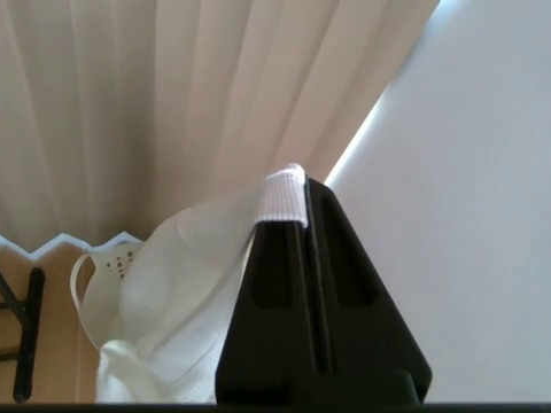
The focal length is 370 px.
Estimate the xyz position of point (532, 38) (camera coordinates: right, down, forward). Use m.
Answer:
(0.486, -0.319, 0.708)

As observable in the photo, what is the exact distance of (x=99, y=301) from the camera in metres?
0.992

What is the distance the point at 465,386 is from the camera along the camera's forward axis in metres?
0.852

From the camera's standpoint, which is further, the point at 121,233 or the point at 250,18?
the point at 121,233

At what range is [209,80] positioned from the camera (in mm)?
915

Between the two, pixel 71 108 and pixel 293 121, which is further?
pixel 293 121

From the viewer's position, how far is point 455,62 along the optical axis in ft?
2.815

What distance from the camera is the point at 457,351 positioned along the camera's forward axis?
87.4 centimetres

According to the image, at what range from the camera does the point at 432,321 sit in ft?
3.088

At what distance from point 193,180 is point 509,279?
919 mm

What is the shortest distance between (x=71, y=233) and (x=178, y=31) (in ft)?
3.026

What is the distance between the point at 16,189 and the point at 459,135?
1194mm

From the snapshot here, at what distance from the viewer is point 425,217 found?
3.131 feet

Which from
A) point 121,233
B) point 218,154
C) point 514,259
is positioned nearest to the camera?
point 514,259

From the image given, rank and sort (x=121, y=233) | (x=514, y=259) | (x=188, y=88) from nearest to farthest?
1. (x=514, y=259)
2. (x=188, y=88)
3. (x=121, y=233)

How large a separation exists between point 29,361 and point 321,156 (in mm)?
1111

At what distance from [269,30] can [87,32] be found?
1.249ft

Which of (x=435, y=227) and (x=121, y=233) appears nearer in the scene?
(x=435, y=227)

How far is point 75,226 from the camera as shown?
4.344 feet

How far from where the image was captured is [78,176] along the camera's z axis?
3.582 feet

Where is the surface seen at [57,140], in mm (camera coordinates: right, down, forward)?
(-579, -176, 980)

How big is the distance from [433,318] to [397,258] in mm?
184

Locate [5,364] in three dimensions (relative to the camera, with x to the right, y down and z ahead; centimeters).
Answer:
(-81.7, 47.7, 110.3)
